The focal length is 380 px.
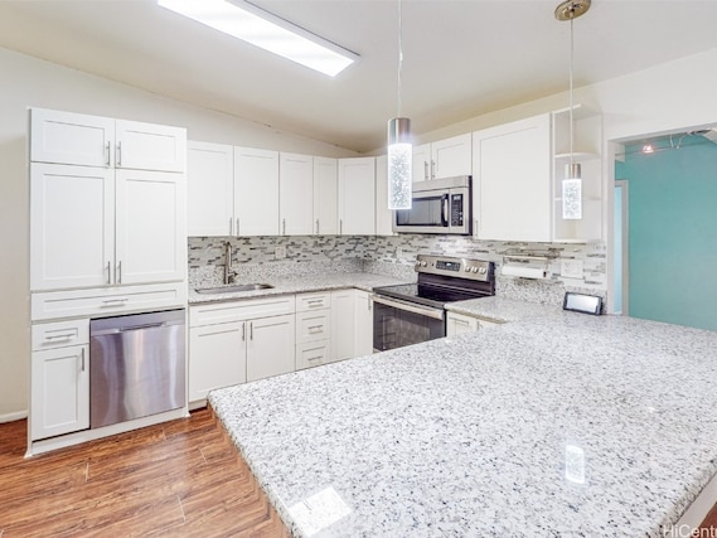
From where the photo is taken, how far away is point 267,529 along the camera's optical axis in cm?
173

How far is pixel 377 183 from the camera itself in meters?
3.58

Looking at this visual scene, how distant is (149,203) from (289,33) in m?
1.42

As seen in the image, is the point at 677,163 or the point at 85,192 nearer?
the point at 85,192

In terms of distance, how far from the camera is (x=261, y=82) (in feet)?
8.82

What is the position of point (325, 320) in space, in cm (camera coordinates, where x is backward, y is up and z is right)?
(-338, -46, -29)

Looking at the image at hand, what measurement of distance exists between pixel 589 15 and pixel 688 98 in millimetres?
766

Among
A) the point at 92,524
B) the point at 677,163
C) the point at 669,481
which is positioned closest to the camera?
the point at 669,481

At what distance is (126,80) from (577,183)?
3.18 metres

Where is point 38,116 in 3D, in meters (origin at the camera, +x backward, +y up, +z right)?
(-2.24, 0.88, -1.86)

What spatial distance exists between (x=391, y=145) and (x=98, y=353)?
232 cm

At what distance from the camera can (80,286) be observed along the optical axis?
93.8 inches

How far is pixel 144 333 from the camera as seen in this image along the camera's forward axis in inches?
101

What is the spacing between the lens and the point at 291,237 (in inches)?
152

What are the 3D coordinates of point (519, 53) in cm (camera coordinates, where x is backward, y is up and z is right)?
(-200, 113, 85)

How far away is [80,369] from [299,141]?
2640mm

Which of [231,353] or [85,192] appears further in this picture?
[231,353]

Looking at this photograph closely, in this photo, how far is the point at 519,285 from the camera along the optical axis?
2718mm

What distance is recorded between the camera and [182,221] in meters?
2.68

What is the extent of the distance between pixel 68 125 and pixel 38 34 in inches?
25.2

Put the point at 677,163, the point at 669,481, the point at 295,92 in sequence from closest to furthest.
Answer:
the point at 669,481
the point at 295,92
the point at 677,163

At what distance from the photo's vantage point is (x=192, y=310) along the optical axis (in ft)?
9.12

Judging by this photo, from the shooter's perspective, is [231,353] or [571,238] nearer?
[571,238]
